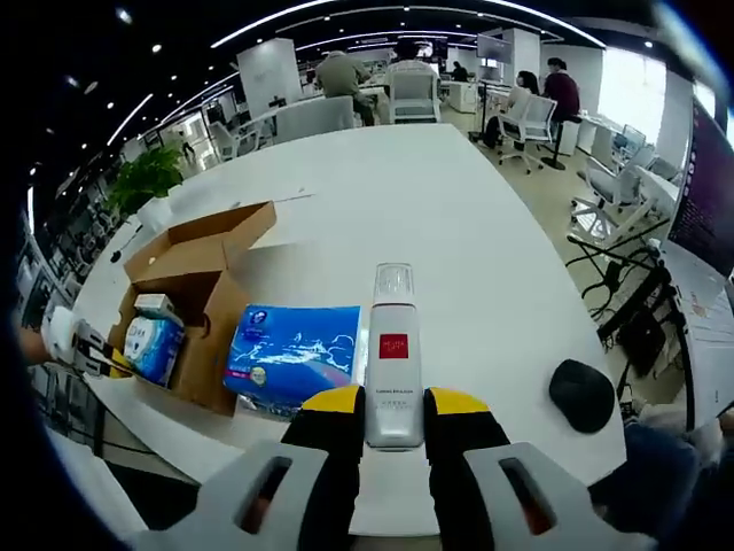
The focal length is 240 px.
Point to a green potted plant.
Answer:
[143,178]

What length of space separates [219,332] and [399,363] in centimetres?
22.1

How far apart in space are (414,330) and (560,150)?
4.33 m

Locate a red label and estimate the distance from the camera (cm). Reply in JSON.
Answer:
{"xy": [393, 352], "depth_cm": 11.0}

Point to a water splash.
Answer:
(290, 350)

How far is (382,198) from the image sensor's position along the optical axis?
1.537 feet

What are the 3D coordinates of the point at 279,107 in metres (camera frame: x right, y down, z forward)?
(-2.263, -3.716, 3.822)

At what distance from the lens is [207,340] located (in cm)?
19.7

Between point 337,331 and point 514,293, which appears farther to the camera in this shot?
point 514,293

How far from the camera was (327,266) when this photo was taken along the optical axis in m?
0.35

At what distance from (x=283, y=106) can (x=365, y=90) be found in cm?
281.9

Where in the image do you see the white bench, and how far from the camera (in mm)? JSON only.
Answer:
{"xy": [458, 230], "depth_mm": 382}

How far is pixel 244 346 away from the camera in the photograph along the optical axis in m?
0.20

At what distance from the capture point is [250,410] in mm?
221

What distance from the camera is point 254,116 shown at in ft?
12.68

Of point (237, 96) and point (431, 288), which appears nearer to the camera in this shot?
point (431, 288)

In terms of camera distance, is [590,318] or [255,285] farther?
[255,285]

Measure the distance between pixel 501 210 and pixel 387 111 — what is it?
226.3cm

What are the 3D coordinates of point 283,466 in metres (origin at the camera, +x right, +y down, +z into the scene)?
(-0.031, 0.056, 0.052)

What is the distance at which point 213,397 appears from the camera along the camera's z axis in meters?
0.19

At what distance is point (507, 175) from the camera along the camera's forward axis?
7.027 feet
